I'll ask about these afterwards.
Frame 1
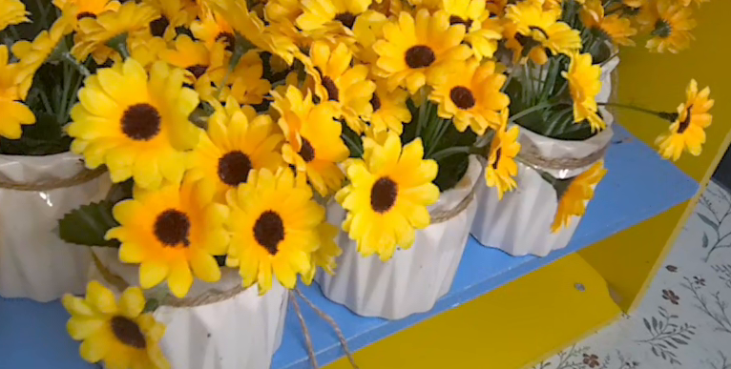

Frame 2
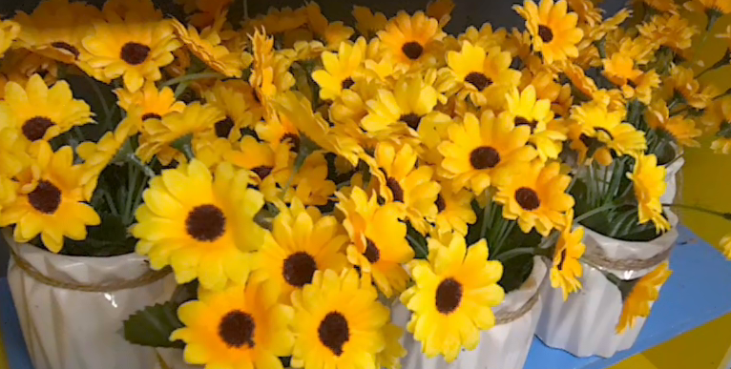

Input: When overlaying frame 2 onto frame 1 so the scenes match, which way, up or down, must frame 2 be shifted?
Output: up
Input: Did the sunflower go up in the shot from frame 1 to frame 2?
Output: no
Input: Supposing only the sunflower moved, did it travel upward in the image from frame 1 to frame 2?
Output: no
